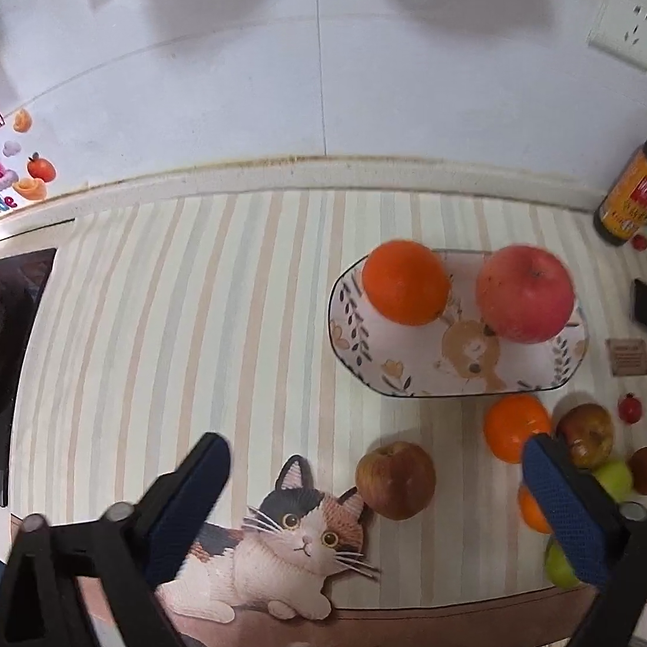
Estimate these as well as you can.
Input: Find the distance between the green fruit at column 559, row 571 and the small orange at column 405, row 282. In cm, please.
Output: Around 30.0 cm
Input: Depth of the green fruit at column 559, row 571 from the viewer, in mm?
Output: Around 239 mm
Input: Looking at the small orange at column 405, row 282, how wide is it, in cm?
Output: Around 7.0 cm
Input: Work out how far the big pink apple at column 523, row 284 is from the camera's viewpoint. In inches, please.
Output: Around 11.6 in
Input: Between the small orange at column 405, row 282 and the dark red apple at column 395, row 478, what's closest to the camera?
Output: The dark red apple
